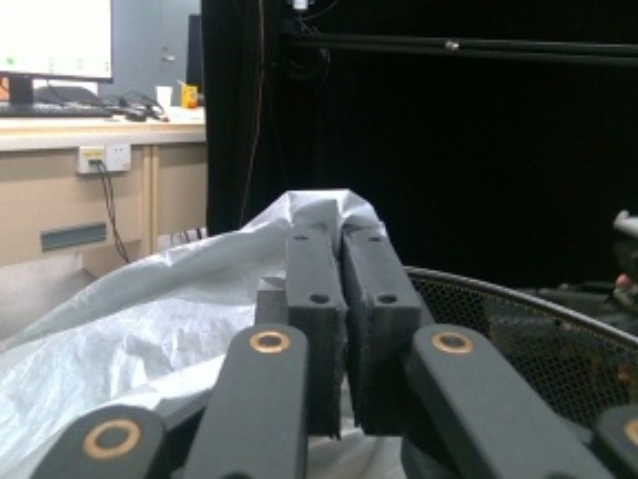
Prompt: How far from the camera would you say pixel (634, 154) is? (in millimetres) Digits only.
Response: 1024

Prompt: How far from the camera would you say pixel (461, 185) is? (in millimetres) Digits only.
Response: 1284

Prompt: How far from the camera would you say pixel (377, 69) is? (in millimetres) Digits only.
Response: 1373

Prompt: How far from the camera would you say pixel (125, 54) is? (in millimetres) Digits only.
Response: 4390

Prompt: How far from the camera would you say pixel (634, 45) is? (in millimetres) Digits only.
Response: 959

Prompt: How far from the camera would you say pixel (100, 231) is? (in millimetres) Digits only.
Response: 1567

